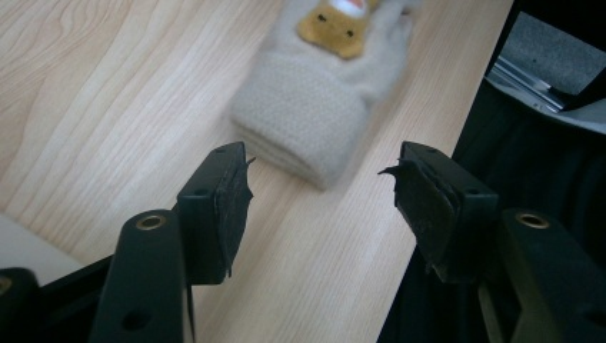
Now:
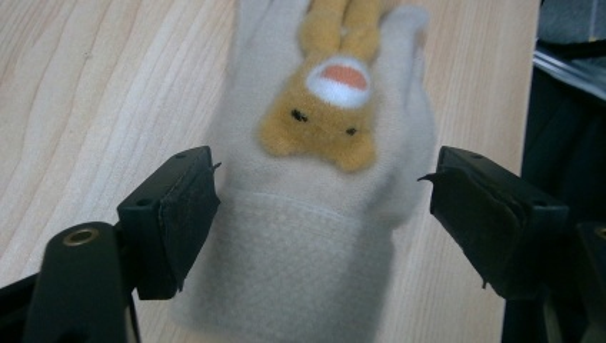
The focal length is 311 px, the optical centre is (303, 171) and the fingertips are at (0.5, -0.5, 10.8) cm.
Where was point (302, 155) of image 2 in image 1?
[320, 45]
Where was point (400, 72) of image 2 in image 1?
[389, 18]
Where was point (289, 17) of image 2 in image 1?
out of view
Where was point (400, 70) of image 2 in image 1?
[389, 17]
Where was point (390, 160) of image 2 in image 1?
[371, 58]
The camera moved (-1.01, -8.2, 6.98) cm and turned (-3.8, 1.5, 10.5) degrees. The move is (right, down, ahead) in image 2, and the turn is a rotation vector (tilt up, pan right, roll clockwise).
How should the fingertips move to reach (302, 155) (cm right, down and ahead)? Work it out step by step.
In image 1: (320, 45)
Lens distortion: small
Without the rotation = (320, 45) rotated by (3.8, -1.5, -10.5) degrees = (286, 20)
Shift in y = 20 - 155 = -135 px
Pixels from centre = 20 - 171 = -151 px
Depth = (focal length * move down - pixels from centre * move ahead) / shift = (311 * (-8.2) - (-151) * 6.98) / (-135) = (-2550.2 - (-1053.98)) / (-135) = -1496.22 / (-135) = 11.1 cm
Right of the camera = (x - centre x) * depth / focal length = (302 - 303) * 11.1 / 311 = 0.0 cm
Down from the camera = (y - centre y) * depth / focal length = (155 - 171) * 11.1 / 311 = -0.6 cm
Offset = (right, down, depth) - fingertips = (0.0, -0.6, 11.1) - (0.5, -0.5, 10.8) = (-0.5, -0.1, 0.3) cm
Between the fingers? yes
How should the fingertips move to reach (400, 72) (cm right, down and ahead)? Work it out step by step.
In image 1: (389, 18)
Lens distortion: small
Without the rotation = (389, 18) rotated by (3.8, -1.5, -10.5) degrees = (351, -20)
Shift in y = -20 - 72 = -92 px
Pixels from centre = -20 - 171 = -191 px
Depth = (focal length * move down - pixels from centre * move ahead) / shift = (311 * (-8.2) - (-191) * 6.98) / (-92) = (-2550.2 - (-1333.18)) / (-92) = -1217.02 / (-92) = 13.2 cm
Right of the camera = (x - centre x) * depth / focal length = (400 - 303) * 13.2 / 311 = 4.1 cm
Down from the camera = (y - centre y) * depth / focal length = (72 - 171) * 13.2 / 311 = -4.2 cm
Offset = (right, down, depth) - fingertips = (4.1, -4.2, 13.2) - (0.5, -0.5, 10.8) = (3.6, -3.7, 2.4) cm
Between the fingers? no
